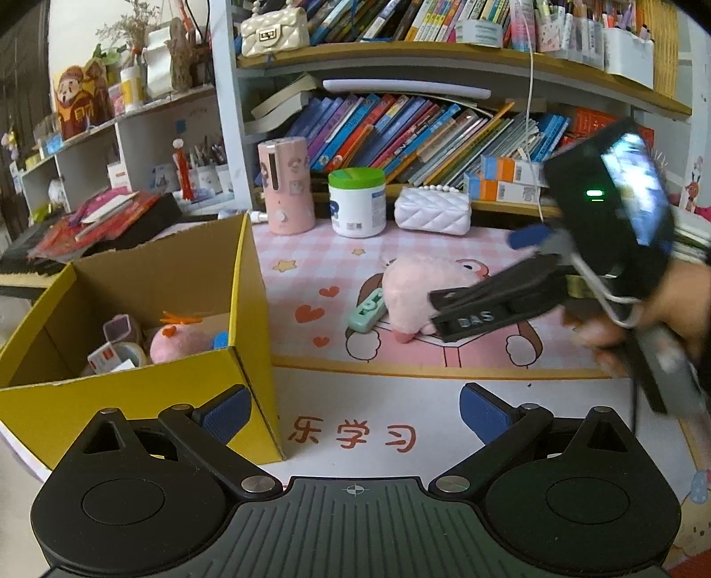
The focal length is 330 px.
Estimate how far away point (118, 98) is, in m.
0.59
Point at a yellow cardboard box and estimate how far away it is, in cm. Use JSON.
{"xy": [133, 409], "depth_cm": 16.1}
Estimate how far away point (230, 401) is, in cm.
11.3
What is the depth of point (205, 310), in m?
0.37
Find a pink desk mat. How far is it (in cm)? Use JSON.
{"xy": [320, 249], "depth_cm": 50.9}
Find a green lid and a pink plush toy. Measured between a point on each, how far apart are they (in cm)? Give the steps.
Green lid: pixel (357, 178), depth ≈ 49.3 cm
Pink plush toy: pixel (413, 289), depth ≈ 30.6 cm
Gap across the image ≈ 19.3 cm
Depth gap = 49.3 - 30.6 = 18.7 cm
Total distance = √(gap across the image² + depth gap²) = √(19.3² + 18.7²) = 26.9 cm
